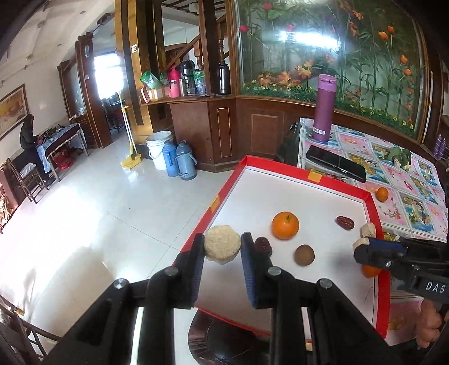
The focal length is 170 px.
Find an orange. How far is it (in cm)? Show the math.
Position in the image: (286, 223)
Endpoints: (274, 235), (295, 215)
Size in the image = sqrt((295 - 274)**2 + (235 - 215)**2) = 29 px
True size ~ 3.5 cm
Depth = focal length * true size / size in the image = 170 * 3.5 / 29 = 20.5 cm
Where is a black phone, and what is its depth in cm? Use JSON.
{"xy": [317, 155], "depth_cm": 37.4}
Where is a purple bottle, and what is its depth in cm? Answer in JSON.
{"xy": [326, 81], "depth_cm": 35.3}
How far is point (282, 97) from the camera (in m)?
1.177
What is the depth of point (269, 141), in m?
1.433
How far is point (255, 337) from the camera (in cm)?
12.4
